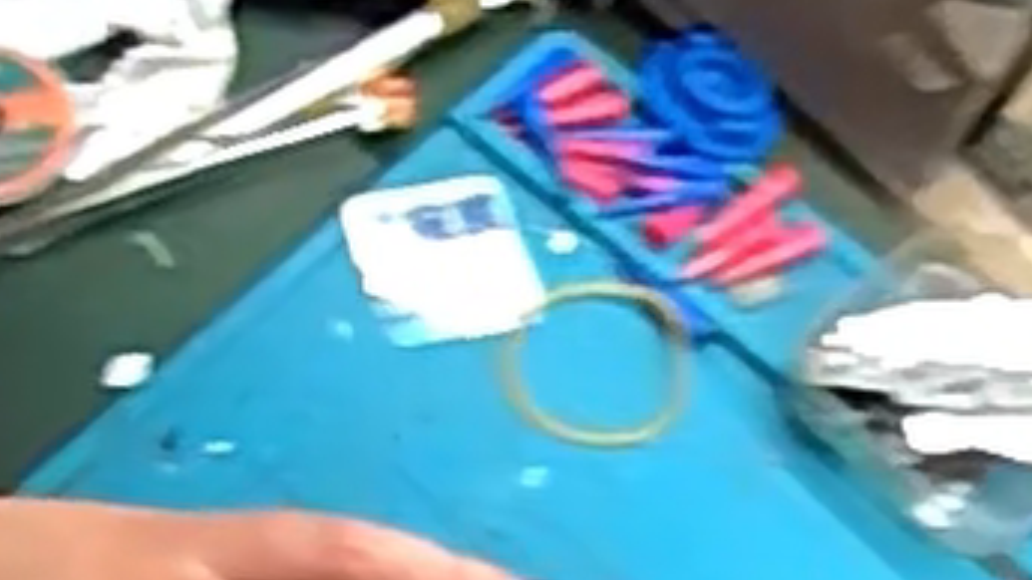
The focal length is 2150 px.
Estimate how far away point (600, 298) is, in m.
0.473
